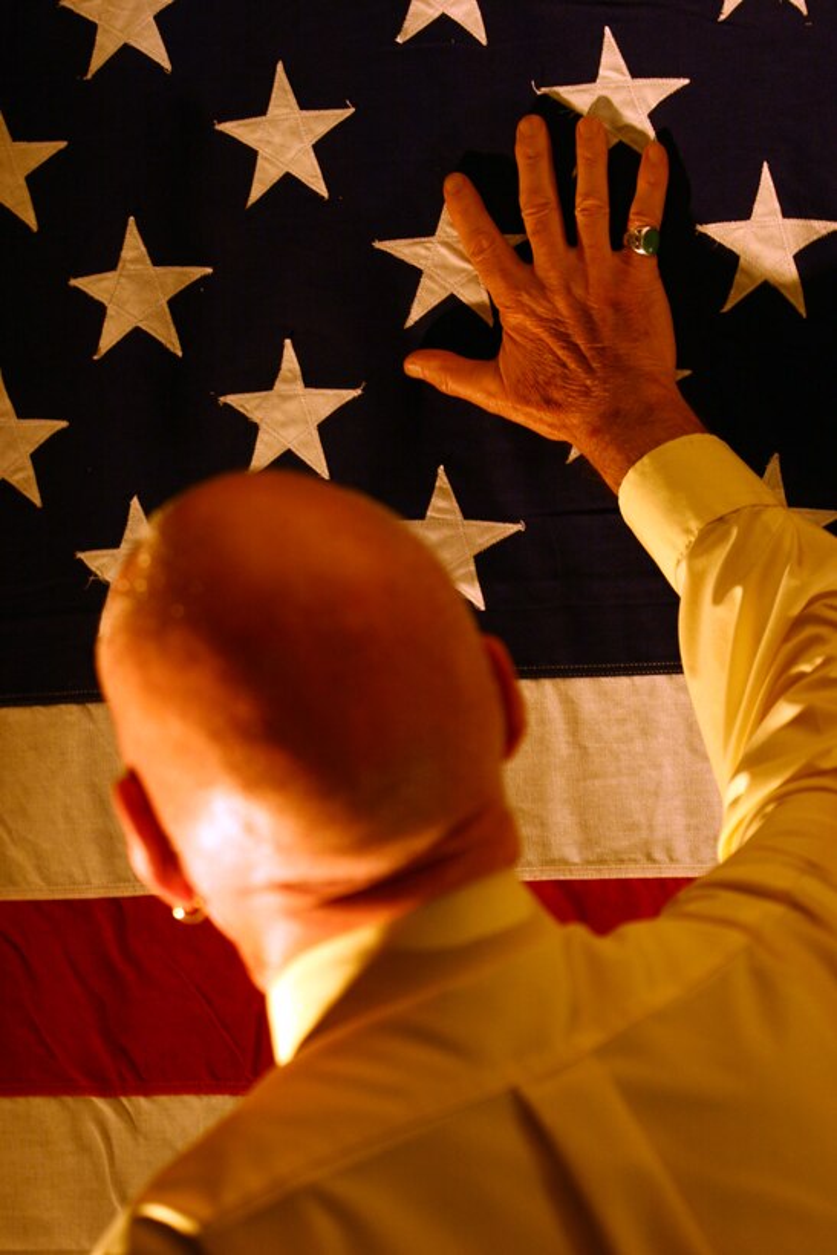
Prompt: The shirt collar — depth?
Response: 761 millimeters

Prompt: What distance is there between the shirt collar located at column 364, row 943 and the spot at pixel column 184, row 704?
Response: 135 millimeters

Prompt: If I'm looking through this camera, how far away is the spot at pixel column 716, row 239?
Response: 1140 millimeters

